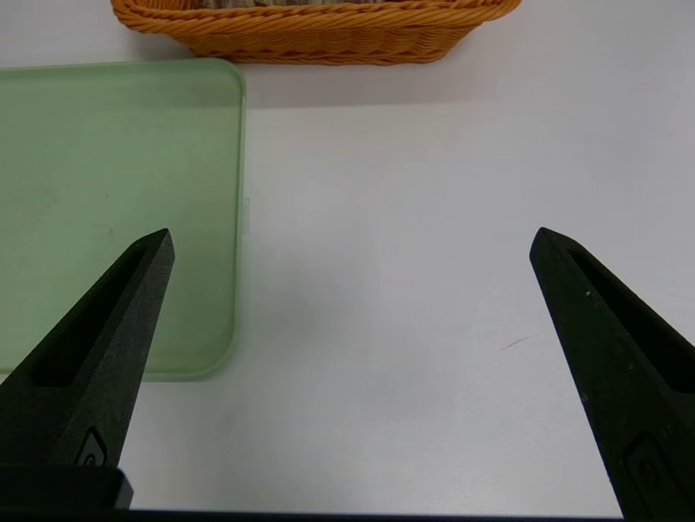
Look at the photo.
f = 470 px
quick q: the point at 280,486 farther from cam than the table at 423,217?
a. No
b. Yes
a.
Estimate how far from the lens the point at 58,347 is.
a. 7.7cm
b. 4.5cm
a.
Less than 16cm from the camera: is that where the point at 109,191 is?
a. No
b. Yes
a.
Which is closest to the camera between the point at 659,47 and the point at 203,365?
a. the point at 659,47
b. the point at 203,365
b.
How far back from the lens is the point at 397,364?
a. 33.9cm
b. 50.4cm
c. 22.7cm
a.
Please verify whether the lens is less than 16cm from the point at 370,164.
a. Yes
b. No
b.
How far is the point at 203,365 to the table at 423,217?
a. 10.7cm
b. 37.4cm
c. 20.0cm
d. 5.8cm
c.
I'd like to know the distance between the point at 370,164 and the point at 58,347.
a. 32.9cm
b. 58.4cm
a.
